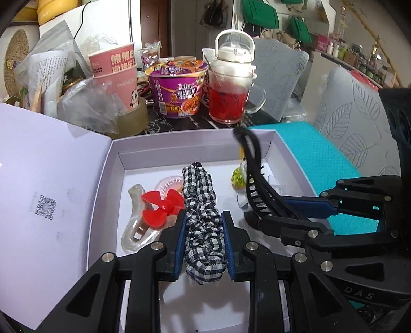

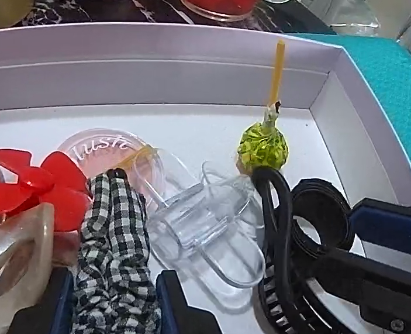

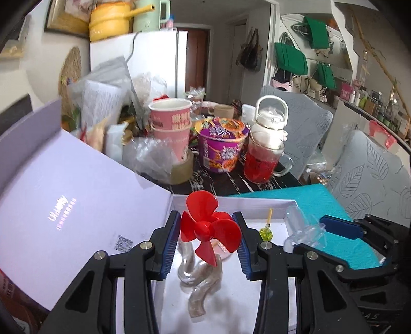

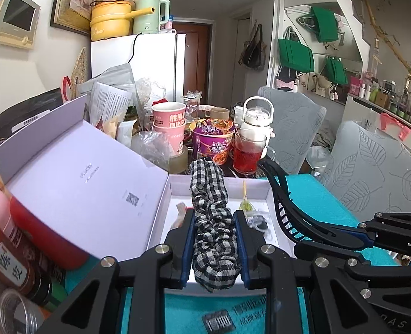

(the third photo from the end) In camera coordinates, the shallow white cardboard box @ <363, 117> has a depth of 0.189 metres.
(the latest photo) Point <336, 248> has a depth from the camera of 0.089 metres.
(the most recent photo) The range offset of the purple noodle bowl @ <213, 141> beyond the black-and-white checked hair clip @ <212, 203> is 0.365 metres.
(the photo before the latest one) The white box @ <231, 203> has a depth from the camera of 0.253 metres.
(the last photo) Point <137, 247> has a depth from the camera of 0.213 metres.
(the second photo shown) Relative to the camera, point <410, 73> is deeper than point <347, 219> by 0.145 metres.
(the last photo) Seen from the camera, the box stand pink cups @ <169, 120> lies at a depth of 0.413 metres.
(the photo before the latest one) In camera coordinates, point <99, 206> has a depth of 0.152 metres.
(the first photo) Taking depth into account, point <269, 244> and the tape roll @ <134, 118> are 0.299 metres apart.
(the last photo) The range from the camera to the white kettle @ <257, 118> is 0.494 metres.
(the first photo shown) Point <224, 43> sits 0.294 metres from the camera.
